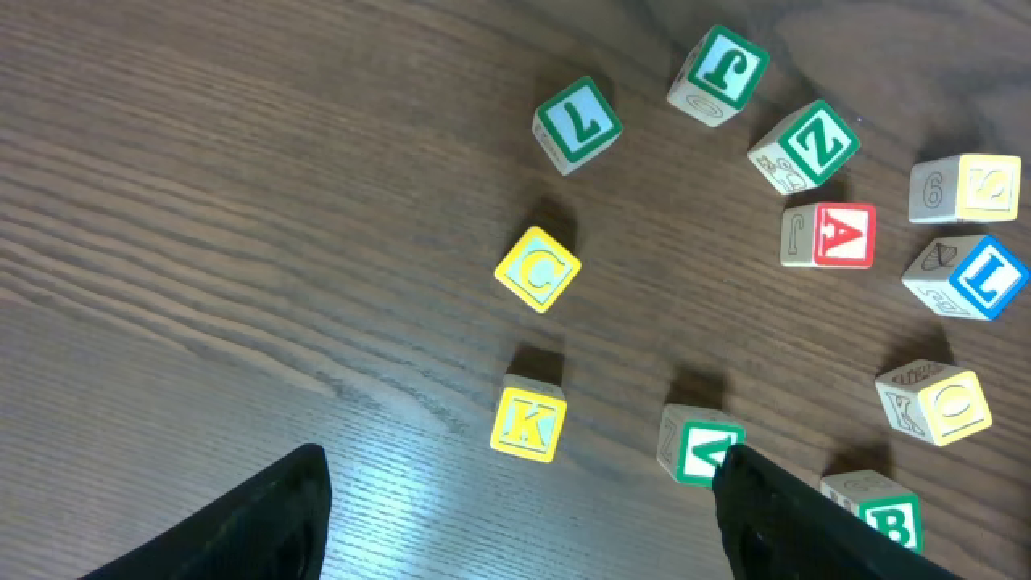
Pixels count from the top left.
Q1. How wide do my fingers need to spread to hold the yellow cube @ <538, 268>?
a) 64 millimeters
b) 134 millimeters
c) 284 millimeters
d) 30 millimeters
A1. d) 30 millimeters

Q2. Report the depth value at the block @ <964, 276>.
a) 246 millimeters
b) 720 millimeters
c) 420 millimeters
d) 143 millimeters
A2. a) 246 millimeters

